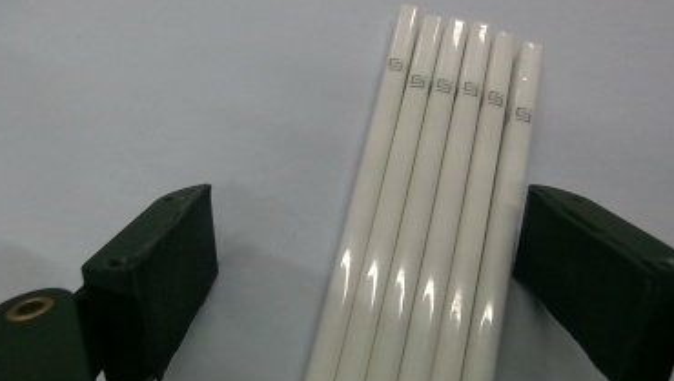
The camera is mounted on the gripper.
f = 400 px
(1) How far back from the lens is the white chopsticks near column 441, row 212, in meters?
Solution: I'd estimate 0.103 meters.
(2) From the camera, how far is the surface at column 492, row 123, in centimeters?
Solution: It's about 11.6 centimeters away.
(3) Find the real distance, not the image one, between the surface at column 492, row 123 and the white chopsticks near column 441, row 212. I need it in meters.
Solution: roughly 0.034 meters
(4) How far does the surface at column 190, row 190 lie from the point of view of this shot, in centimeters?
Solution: I'd estimate 8.6 centimeters.
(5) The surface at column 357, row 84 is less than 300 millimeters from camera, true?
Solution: Yes
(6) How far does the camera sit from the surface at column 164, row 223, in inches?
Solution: 2.8 inches from the camera.
